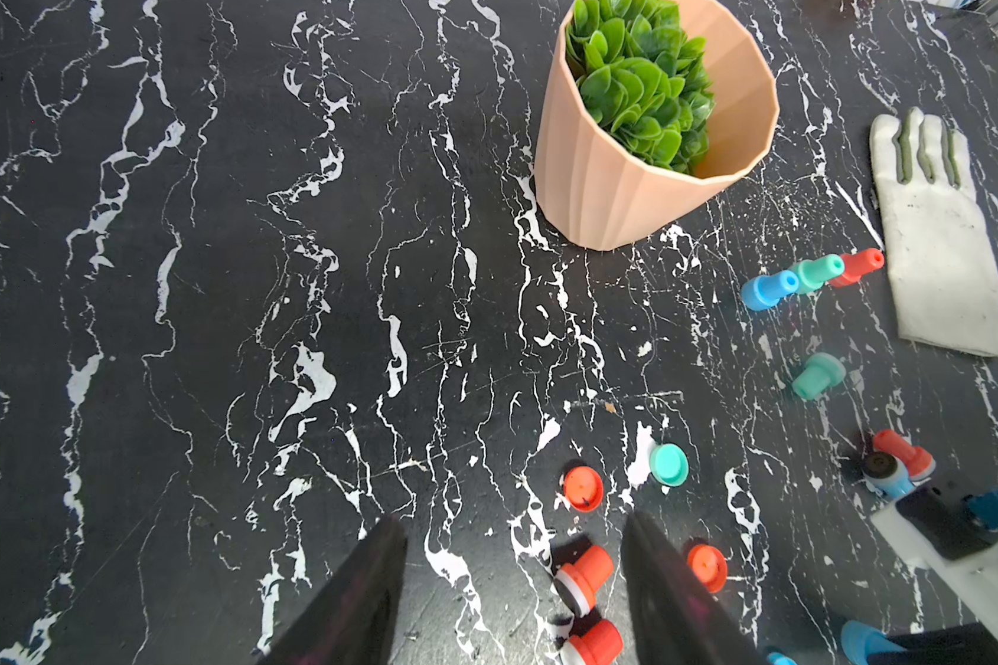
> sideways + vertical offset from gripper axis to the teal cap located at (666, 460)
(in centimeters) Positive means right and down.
10.5, 12.8
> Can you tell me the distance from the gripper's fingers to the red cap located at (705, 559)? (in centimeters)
24.2
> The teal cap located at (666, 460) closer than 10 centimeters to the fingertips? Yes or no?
no
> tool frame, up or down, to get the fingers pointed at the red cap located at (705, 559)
down
